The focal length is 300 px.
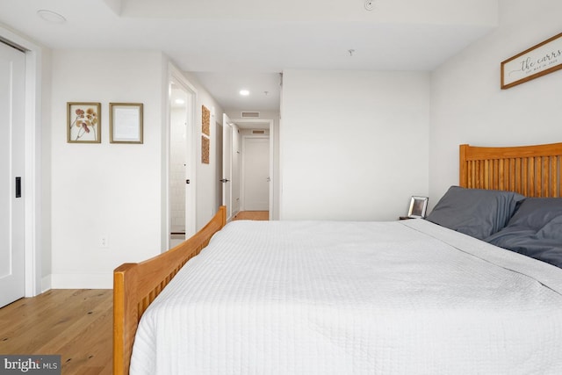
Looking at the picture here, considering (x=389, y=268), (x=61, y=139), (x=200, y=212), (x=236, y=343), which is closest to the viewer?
(x=236, y=343)

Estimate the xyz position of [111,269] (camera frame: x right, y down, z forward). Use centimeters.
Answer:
(-162, 78, 290)

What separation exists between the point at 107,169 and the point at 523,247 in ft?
10.5

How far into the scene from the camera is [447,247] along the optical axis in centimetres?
158

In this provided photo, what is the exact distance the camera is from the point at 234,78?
402 centimetres

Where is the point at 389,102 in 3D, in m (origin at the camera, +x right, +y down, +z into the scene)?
(1.21, -0.95, 3.36)

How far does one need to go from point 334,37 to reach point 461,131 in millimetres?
1452

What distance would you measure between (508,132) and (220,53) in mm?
2509

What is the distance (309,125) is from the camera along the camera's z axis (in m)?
3.37

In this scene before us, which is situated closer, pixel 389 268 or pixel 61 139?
pixel 389 268

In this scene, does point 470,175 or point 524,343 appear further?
point 470,175

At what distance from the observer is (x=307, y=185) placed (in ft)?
11.1

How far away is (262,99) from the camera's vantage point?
5121 mm

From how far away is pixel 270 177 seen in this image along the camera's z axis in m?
5.68

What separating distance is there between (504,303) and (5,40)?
3487 mm

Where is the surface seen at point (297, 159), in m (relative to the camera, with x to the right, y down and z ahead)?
(0.18, -0.31, 3.38)

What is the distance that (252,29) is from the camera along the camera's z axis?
2416mm

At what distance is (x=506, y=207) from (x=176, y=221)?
5003mm

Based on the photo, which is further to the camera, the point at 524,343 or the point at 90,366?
the point at 90,366

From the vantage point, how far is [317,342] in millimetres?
854

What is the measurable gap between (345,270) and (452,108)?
248 centimetres

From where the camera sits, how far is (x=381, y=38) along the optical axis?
255 centimetres

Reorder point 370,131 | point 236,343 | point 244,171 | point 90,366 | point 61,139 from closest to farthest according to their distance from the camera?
point 236,343, point 90,366, point 61,139, point 370,131, point 244,171
